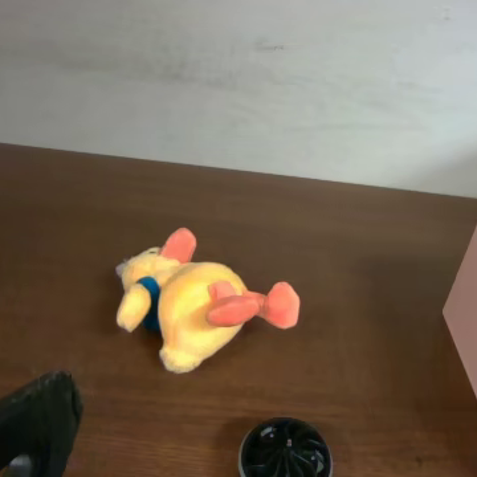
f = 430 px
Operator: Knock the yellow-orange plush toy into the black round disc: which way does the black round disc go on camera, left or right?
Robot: right
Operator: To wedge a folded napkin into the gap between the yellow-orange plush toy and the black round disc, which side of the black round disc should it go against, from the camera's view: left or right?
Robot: left
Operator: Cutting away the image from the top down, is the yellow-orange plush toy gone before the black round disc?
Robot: yes
